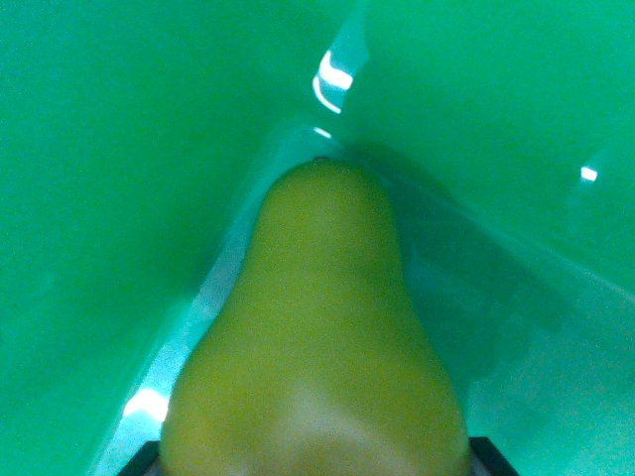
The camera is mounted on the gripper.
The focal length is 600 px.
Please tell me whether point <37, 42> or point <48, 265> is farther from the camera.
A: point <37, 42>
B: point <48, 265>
B
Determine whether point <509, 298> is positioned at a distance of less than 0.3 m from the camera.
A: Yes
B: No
A
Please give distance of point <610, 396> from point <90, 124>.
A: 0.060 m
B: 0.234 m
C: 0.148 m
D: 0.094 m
C
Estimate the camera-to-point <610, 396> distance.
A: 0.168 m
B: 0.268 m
A
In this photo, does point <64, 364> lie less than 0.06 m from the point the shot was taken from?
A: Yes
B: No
B
